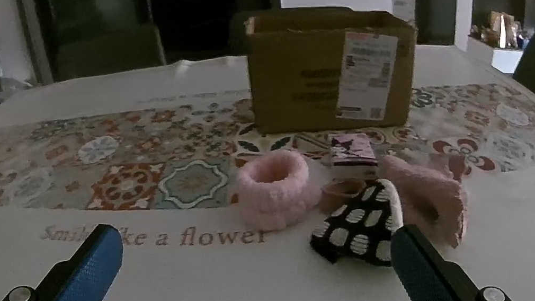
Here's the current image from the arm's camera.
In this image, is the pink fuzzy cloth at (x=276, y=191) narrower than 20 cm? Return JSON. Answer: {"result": true}
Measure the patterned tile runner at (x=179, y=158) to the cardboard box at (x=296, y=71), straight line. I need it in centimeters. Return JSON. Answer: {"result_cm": 20.0}
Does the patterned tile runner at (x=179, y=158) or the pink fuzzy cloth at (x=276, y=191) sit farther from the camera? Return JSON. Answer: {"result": "patterned tile runner"}
